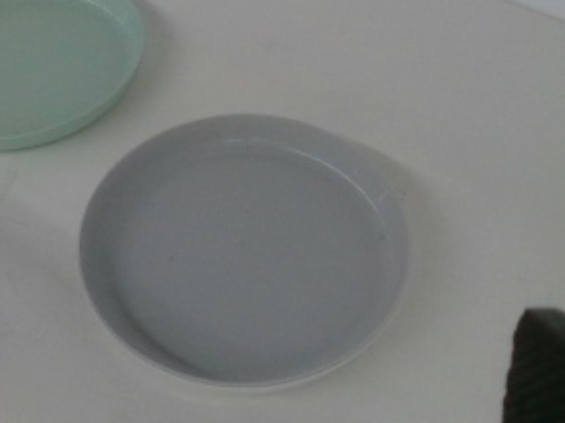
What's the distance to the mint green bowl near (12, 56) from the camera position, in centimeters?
64.8 cm
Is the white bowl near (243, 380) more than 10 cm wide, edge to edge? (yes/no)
Yes
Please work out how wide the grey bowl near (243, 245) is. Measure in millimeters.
185 mm
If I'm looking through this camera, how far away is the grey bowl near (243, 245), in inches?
20.5 in
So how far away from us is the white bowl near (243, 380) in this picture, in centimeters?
46.3 cm
